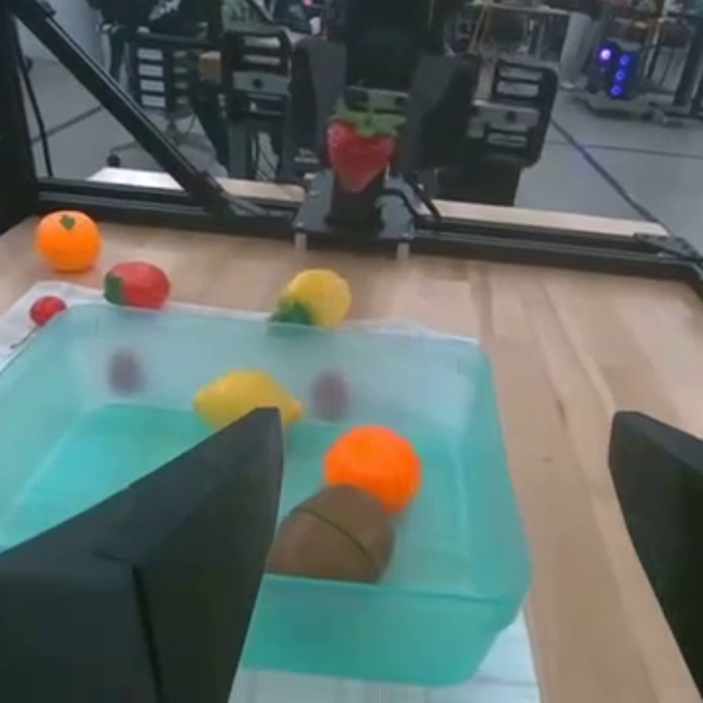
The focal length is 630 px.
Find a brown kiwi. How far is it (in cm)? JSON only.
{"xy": [336, 534], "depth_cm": 27.0}
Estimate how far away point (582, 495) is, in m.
0.378
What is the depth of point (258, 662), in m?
0.258
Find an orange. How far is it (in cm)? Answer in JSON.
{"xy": [372, 461], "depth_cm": 32.9}
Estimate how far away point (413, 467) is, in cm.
33.8
